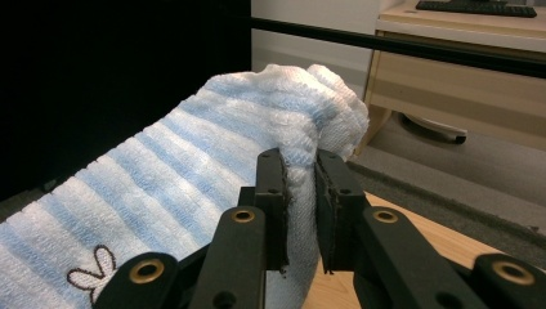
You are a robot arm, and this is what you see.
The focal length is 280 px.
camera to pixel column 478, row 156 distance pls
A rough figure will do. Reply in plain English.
5 feet or so.

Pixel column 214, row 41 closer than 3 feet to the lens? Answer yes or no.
no

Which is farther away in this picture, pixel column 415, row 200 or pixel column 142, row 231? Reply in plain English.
Pixel column 415, row 200 is farther.

